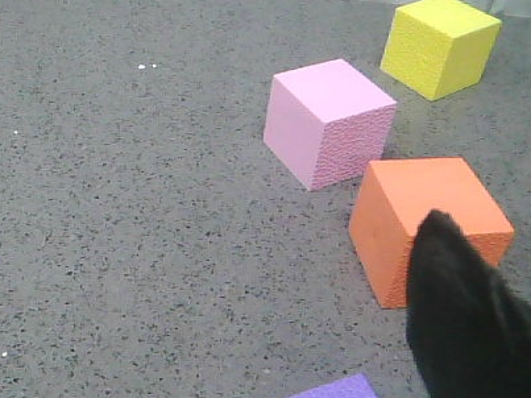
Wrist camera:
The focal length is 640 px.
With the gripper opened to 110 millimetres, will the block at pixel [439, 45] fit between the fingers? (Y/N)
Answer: Y
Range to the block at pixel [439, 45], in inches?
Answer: 21 inches.
